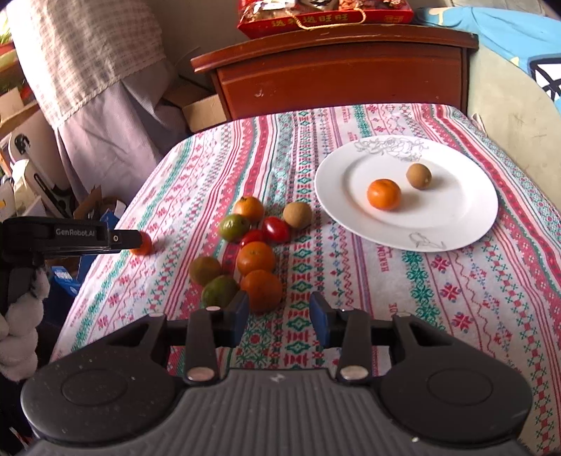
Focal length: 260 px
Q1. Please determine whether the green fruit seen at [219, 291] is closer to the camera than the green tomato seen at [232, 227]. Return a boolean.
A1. true

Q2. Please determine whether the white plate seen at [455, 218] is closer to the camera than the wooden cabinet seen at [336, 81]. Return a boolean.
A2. true

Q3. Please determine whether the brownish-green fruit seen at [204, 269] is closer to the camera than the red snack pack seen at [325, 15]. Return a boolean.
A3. true

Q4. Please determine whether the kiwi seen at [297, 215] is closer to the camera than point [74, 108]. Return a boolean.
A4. true

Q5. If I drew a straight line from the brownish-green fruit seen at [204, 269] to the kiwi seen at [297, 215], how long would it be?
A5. Going straight from the brownish-green fruit seen at [204, 269] to the kiwi seen at [297, 215] covers 10.0 cm.

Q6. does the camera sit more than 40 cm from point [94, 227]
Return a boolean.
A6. false

